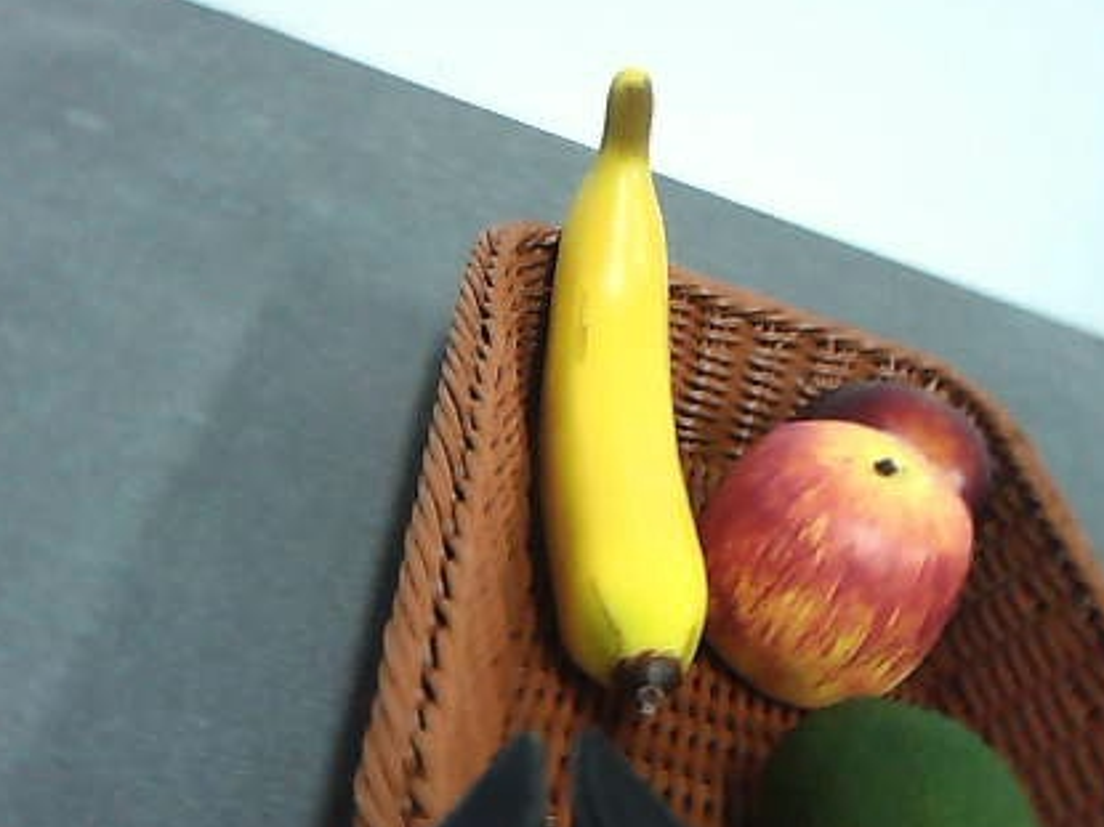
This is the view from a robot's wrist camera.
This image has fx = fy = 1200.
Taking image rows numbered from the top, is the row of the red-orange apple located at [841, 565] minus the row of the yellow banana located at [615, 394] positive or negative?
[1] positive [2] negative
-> [1] positive
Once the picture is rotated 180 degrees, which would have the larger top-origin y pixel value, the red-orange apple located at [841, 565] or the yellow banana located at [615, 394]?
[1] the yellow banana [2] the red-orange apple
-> [1] the yellow banana
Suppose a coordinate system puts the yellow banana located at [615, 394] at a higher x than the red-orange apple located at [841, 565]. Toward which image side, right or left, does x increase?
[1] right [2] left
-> [2] left
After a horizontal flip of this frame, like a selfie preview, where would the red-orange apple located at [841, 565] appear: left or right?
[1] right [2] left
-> [2] left
